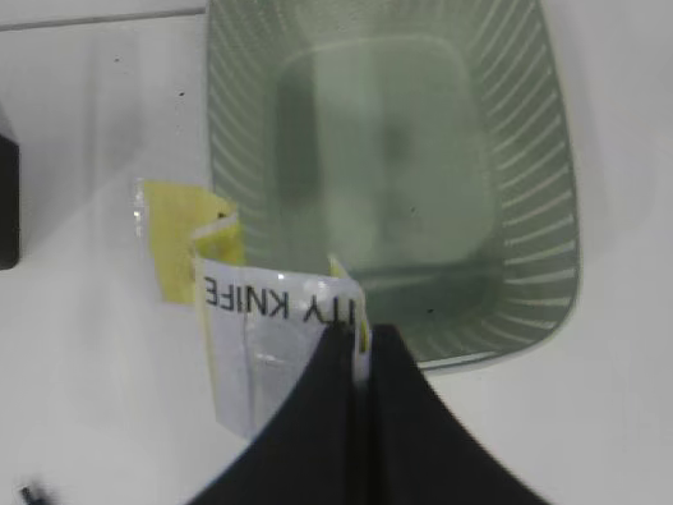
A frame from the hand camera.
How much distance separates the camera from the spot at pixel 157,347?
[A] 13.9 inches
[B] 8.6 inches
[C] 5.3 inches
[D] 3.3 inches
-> A
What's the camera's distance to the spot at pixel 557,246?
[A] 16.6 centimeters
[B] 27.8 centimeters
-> B
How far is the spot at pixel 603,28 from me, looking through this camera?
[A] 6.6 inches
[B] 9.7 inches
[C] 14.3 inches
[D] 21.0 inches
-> C
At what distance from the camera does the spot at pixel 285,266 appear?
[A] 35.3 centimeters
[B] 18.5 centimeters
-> A
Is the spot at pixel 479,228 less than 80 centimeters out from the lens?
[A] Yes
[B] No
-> A
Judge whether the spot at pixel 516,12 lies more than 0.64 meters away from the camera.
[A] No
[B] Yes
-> A
